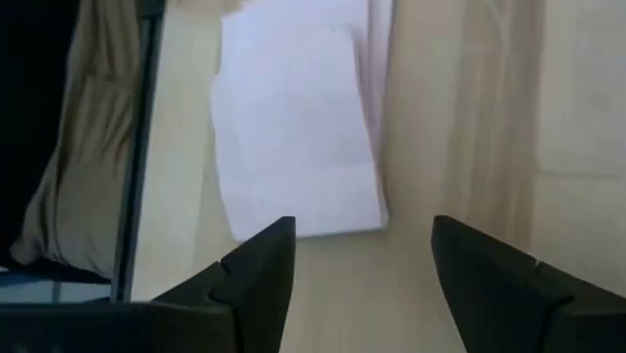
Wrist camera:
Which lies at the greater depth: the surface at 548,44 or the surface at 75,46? the surface at 75,46
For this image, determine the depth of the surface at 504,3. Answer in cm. 11.6 centimeters
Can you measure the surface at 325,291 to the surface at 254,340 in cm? 7.8 centimeters
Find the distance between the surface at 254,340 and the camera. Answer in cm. 6.9 centimeters
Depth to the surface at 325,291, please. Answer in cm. 14.4 centimeters
